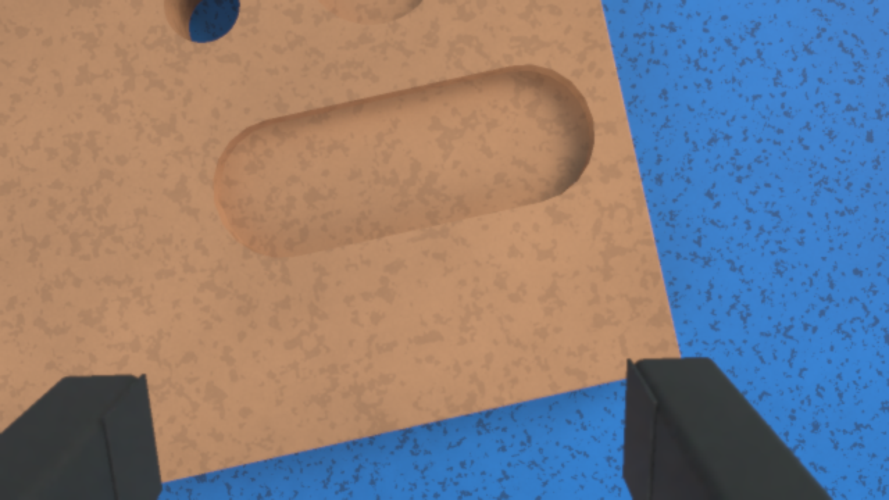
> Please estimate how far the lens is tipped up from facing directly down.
~1°
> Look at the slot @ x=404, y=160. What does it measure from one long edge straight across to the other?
~1.2 inches
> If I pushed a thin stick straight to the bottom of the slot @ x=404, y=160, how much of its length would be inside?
~0.2 inches
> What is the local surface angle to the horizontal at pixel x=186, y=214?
~0°
